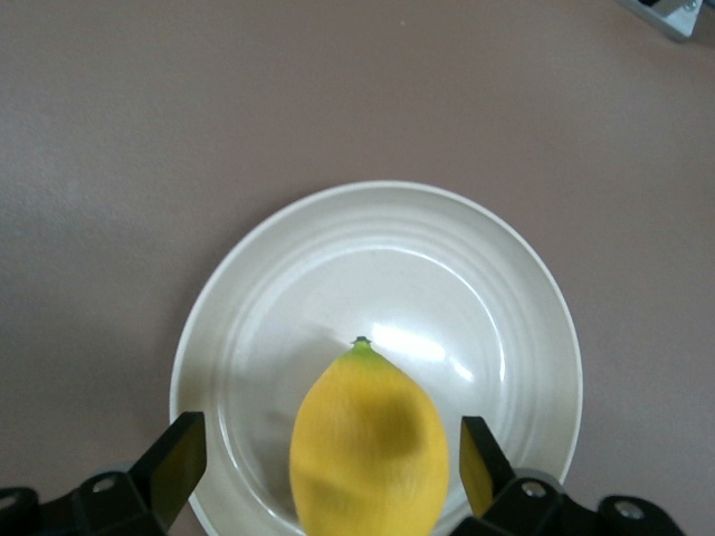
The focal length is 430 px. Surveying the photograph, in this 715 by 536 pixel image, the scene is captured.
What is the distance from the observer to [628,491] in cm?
25.6

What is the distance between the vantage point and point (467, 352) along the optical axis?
0.751 ft

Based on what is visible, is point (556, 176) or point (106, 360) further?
point (556, 176)

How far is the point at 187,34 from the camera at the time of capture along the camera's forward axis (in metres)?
0.210

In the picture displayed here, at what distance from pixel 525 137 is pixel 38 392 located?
0.279 metres

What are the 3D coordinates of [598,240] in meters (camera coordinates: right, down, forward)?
(0.144, -0.019, 0.260)

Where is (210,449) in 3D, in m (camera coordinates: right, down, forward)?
(-0.066, 0.078, 0.190)

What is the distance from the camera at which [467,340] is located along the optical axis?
22.9cm

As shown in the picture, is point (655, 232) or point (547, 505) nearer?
point (547, 505)

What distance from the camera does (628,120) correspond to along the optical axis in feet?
0.889

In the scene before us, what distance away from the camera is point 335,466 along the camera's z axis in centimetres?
15.6

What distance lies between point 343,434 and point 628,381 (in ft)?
0.645

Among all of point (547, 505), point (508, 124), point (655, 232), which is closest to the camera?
point (547, 505)

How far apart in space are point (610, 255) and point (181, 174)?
24.7 centimetres

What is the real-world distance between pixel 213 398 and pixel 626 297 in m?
0.242

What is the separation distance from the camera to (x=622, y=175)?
0.268 m

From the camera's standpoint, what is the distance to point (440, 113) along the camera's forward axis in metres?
0.241

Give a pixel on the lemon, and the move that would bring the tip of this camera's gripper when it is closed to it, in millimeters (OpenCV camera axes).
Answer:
(370, 446), offset (14, 1, -8)
